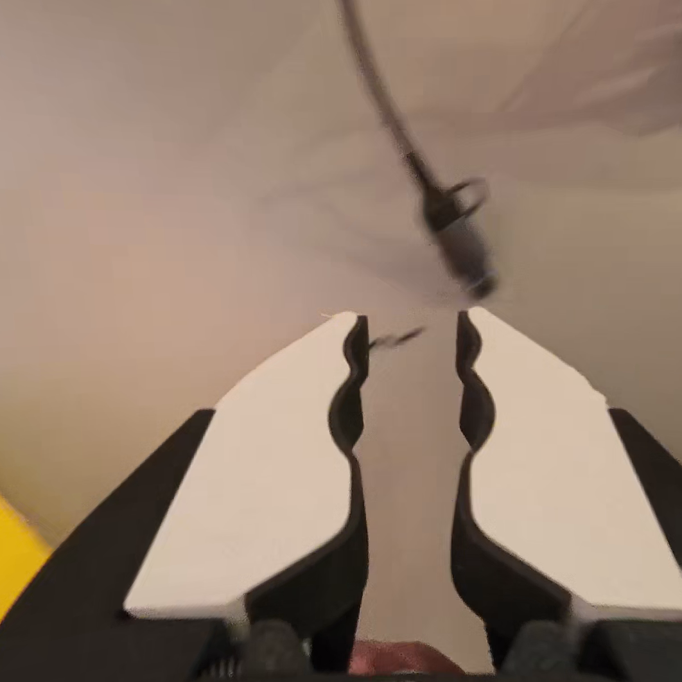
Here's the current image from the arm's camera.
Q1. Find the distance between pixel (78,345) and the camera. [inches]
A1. approximately 10.0 inches

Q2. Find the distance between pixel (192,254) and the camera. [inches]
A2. approximately 9.5 inches

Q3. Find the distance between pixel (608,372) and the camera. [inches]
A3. approximately 7.3 inches

